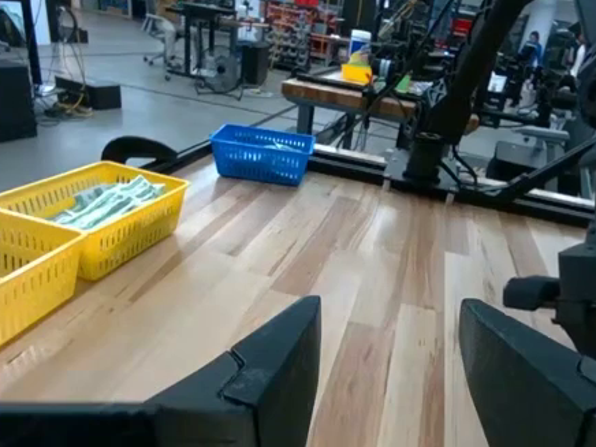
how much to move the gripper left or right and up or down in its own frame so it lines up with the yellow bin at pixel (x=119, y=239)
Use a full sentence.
It's 22.3 centimetres left and 7.3 centimetres down in the gripper's frame.
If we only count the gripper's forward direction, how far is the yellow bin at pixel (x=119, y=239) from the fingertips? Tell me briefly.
It's 27.9 centimetres.
